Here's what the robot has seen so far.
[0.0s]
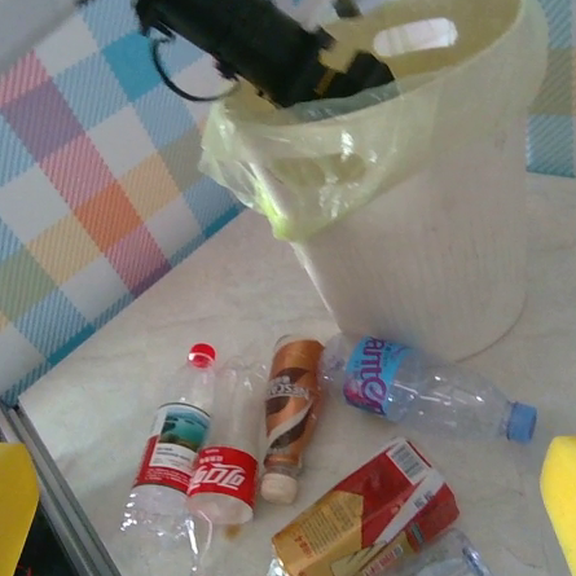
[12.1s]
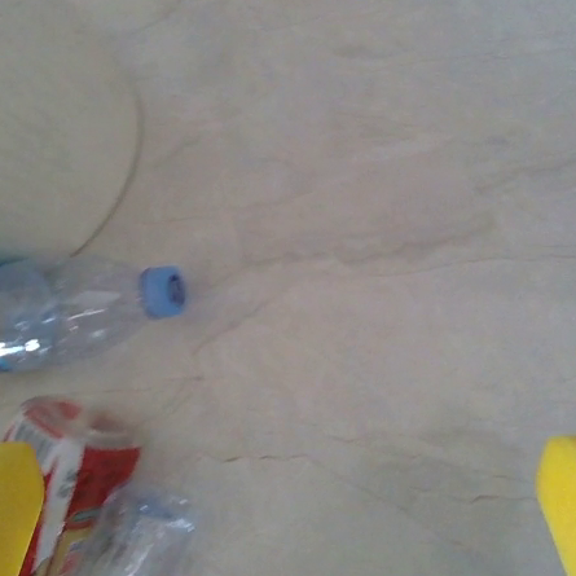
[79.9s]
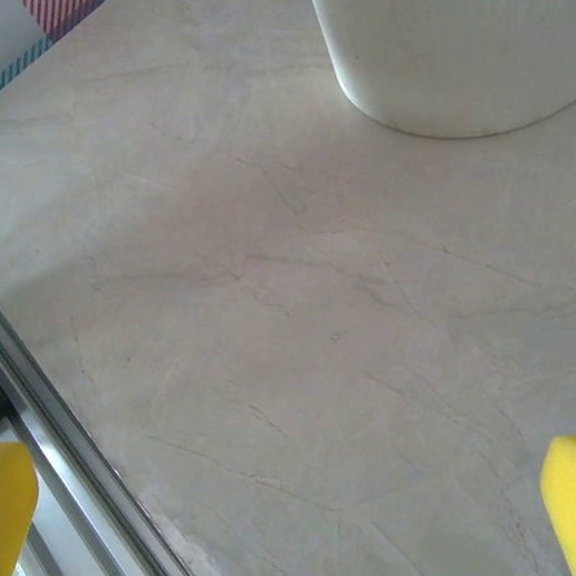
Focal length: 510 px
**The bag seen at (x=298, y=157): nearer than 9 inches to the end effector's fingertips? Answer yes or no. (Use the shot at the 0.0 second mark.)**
no

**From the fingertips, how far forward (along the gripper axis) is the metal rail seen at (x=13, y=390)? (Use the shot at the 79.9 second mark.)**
The approach depth from the fingertips to the metal rail seen at (x=13, y=390) is about 9 inches.

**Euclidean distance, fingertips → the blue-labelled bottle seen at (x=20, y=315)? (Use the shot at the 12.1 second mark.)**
The gap between the jaw tips and the blue-labelled bottle seen at (x=20, y=315) is about 11 inches.

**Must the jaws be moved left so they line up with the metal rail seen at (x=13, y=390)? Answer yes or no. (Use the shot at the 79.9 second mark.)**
yes

